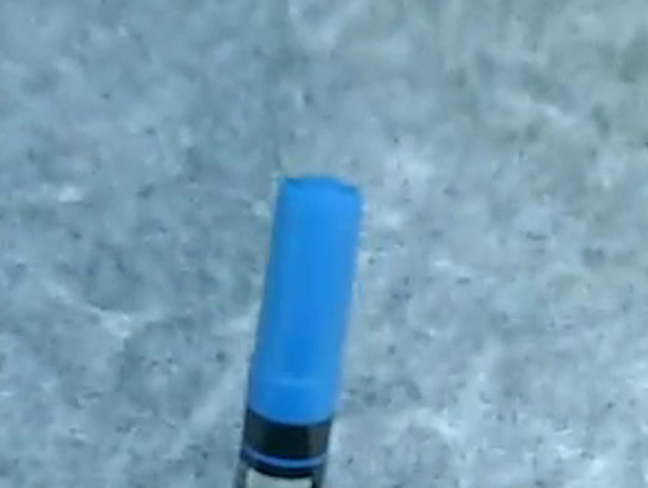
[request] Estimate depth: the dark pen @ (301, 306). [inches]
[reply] 4.4 in
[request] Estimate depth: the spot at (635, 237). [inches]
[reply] 5.9 in
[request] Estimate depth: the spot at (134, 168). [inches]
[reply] 5.9 in
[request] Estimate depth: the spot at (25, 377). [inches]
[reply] 6.2 in
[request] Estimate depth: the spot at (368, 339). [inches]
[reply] 6.0 in
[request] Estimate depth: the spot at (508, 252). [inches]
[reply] 5.9 in
